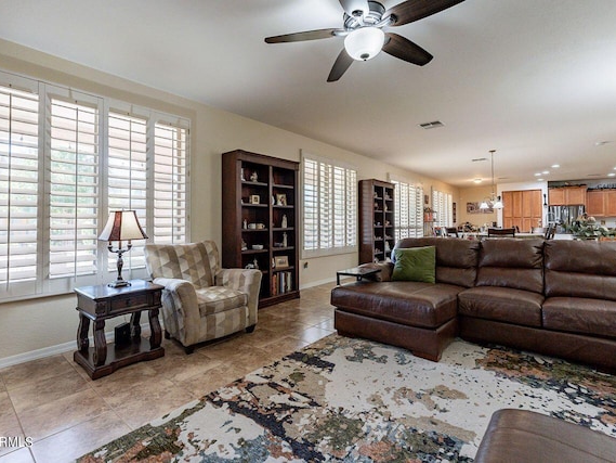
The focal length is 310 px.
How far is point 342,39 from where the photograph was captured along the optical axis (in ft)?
8.63

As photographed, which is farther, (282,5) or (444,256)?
(444,256)

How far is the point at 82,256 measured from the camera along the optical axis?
2.93m

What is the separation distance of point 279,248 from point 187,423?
2975 millimetres

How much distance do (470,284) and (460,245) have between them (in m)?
0.47

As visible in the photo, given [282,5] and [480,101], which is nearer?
[282,5]

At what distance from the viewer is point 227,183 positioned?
4081 millimetres

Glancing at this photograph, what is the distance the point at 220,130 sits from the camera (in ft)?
13.7

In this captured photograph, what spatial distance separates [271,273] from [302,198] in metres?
1.52

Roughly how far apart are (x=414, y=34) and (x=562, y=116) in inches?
133

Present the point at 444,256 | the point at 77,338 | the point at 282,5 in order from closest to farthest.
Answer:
the point at 282,5, the point at 77,338, the point at 444,256

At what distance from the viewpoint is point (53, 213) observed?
2.76 m

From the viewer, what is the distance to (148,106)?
135 inches

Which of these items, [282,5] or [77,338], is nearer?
[282,5]

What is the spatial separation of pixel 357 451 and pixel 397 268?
2.32 meters

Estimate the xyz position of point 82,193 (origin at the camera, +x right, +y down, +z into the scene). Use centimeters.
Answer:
(-215, -36, 293)

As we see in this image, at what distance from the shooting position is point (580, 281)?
116 inches

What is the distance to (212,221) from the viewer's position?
4.10 metres

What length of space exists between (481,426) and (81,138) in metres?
3.89

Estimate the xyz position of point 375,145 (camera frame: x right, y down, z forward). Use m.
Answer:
(1.31, -1.68, 6.13)

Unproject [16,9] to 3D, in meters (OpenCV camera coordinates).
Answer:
(-2.09, -1.60, 2.20)

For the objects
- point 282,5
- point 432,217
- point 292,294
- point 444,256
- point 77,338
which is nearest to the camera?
point 282,5

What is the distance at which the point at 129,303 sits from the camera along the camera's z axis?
8.40 ft
